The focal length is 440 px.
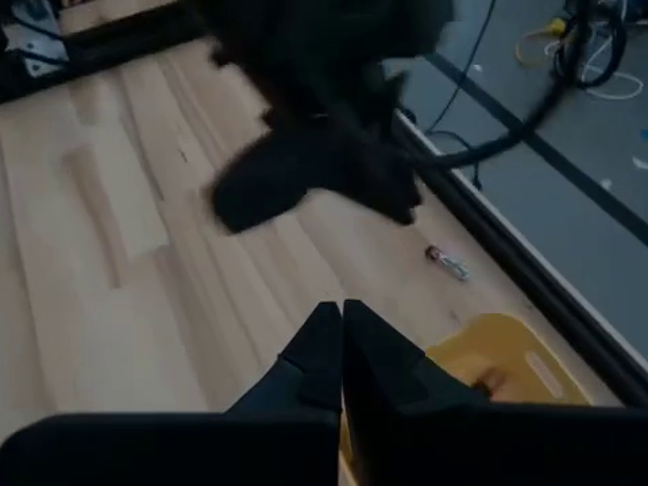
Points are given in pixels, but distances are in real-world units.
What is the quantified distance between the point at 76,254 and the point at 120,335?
102 mm

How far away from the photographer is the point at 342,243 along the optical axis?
0.41 metres

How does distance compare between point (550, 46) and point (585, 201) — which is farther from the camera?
point (550, 46)

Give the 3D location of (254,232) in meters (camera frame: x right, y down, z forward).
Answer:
(-0.067, -0.009, 0.414)

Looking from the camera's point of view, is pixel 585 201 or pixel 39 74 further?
pixel 585 201

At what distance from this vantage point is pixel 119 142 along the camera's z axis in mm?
480

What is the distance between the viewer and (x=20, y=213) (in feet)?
1.39

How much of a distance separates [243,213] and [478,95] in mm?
1838

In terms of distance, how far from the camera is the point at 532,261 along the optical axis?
381mm

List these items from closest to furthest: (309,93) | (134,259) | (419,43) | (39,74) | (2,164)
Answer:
(419,43)
(309,93)
(134,259)
(2,164)
(39,74)

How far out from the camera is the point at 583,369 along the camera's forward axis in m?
0.35

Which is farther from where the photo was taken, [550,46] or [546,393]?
[550,46]

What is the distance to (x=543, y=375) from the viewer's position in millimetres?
306

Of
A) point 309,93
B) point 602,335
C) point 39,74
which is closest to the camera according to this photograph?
point 309,93

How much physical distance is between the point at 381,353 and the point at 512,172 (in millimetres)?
1663

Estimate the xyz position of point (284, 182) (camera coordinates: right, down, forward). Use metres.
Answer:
(-0.018, -0.026, 0.191)

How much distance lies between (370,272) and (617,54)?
1.71 meters

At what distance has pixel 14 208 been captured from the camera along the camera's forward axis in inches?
16.79

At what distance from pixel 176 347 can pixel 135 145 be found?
251mm

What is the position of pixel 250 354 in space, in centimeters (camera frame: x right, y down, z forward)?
(-6.0, 9.0, 34.9)

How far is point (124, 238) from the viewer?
40.9cm

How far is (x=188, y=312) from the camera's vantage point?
0.37 meters

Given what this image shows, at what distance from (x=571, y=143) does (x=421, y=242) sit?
5.022 ft
